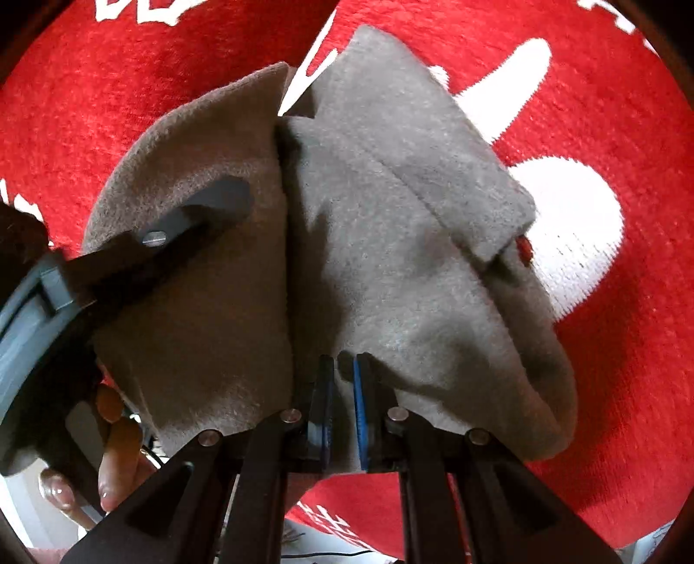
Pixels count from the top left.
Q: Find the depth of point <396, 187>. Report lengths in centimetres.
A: 11.3
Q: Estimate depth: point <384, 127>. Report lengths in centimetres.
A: 12.3
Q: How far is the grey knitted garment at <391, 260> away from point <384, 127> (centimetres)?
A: 7.6
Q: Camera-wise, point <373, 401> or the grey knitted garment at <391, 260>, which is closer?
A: point <373, 401>
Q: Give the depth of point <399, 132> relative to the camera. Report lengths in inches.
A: 4.6
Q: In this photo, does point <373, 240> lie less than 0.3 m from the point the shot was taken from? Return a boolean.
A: True
